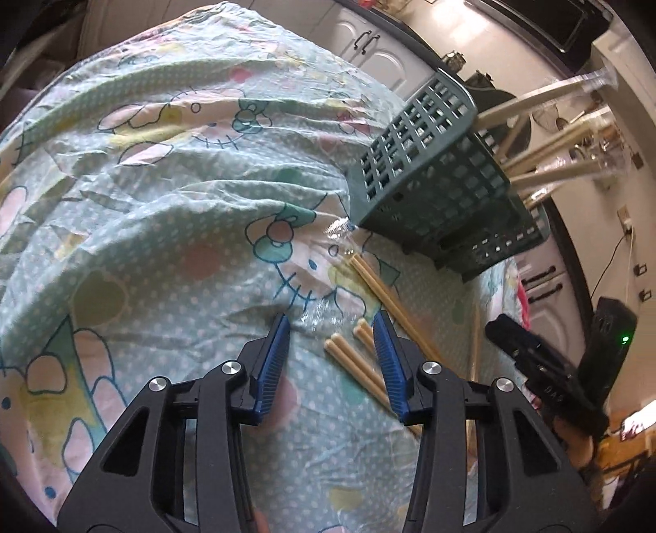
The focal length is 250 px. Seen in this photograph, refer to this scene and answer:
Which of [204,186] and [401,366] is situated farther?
[204,186]

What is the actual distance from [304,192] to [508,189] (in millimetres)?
142

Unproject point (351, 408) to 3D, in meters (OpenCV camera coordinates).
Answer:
(0.013, 0.078, 0.118)

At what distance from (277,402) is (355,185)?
16.2cm

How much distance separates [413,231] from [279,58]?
0.285 meters

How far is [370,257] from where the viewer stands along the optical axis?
0.175 m

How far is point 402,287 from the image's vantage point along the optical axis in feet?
0.601

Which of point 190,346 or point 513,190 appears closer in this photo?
point 190,346

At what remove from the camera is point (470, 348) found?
0.686 feet

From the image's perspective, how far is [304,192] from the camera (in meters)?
0.159

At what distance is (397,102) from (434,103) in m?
0.388

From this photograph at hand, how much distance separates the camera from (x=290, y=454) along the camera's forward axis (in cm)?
8.9

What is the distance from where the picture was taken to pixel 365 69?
85.8 cm

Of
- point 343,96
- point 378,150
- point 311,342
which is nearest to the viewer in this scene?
point 311,342

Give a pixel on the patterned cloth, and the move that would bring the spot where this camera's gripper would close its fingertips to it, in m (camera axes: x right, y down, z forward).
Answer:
(163, 204), offset (-0.071, -0.059, -0.040)

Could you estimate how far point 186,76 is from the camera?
14.3cm

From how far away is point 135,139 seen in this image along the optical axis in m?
0.106

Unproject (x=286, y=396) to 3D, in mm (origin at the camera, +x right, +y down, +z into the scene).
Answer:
(-19, 62, 103)
